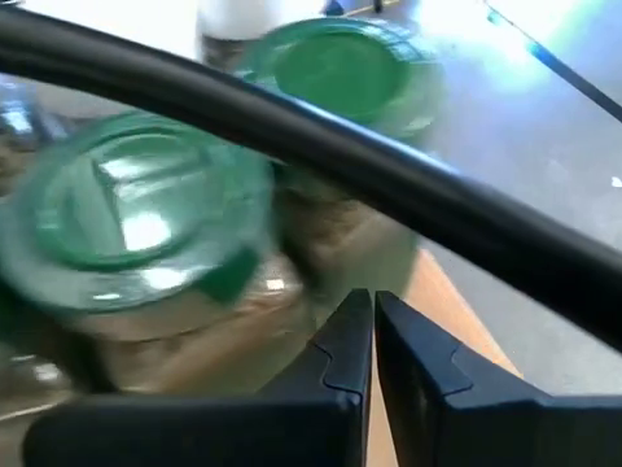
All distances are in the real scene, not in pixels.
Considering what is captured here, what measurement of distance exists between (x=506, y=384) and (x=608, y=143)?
1.828m

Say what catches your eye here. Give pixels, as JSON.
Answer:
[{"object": "green-lidded jar", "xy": [299, 280]}]

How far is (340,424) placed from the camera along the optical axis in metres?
0.035

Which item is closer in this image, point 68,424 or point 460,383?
point 68,424

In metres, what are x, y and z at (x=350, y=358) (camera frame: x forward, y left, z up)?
(0.068, -0.007, -0.020)

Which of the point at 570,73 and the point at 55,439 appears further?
the point at 570,73

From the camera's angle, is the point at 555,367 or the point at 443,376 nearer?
the point at 443,376

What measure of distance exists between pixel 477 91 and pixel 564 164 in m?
0.471

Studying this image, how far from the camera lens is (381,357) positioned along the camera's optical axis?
0.092m

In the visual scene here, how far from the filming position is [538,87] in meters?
1.686

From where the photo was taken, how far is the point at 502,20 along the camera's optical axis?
1.961 meters

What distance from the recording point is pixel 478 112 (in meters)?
1.627

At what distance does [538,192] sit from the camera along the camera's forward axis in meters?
1.389

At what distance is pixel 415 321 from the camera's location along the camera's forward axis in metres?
0.084

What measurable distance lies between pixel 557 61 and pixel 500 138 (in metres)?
0.579

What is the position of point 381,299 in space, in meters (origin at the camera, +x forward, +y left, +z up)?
(0.098, -0.017, -0.015)

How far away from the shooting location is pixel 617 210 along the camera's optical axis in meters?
1.324
